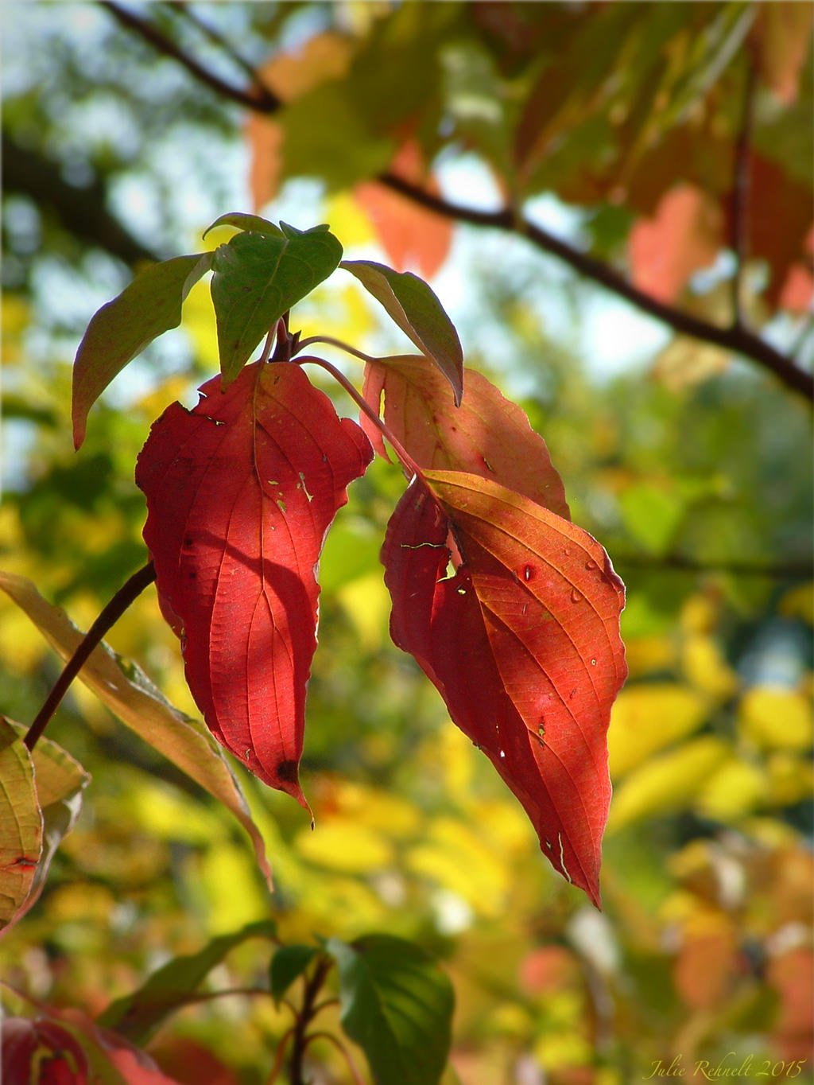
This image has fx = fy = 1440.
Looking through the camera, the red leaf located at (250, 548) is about 10.9 in away.
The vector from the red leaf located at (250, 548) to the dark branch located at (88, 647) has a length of 1.6 in.
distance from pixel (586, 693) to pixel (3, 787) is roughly 4.6 in
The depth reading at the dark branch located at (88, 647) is 11.3 in.
